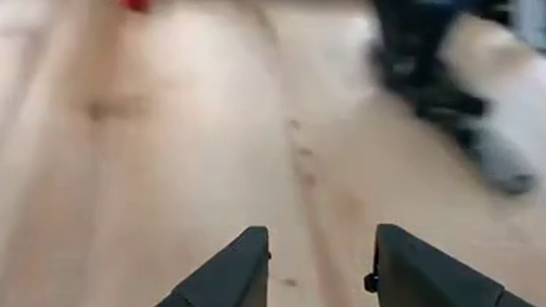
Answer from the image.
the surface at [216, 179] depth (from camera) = 22.5 cm
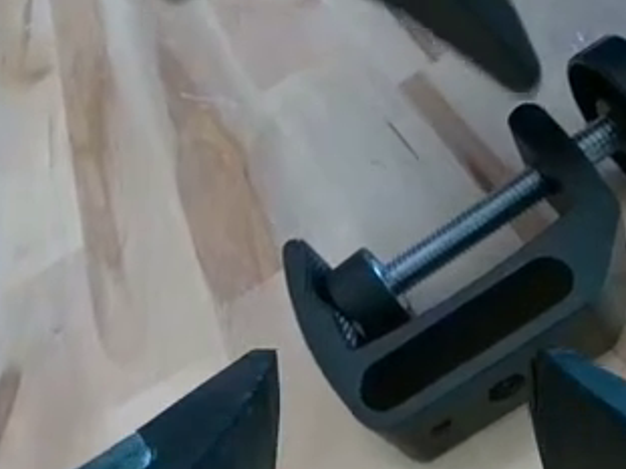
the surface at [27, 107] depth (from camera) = 35.4 cm
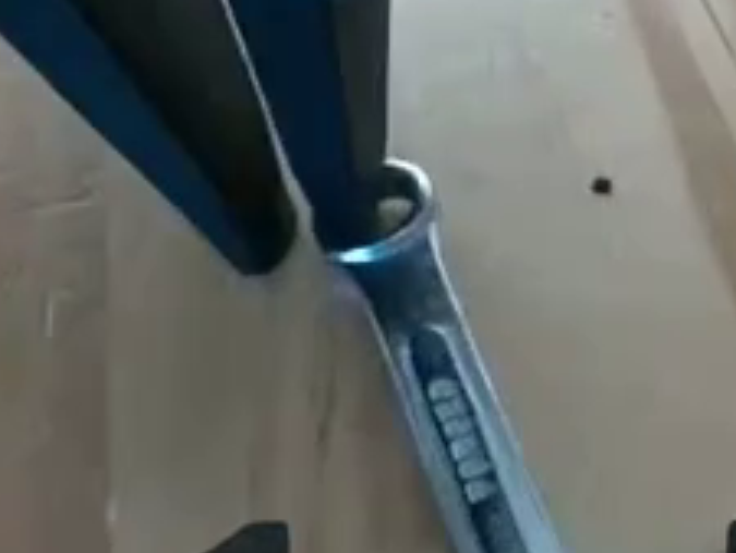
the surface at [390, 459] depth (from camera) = 11.7 cm
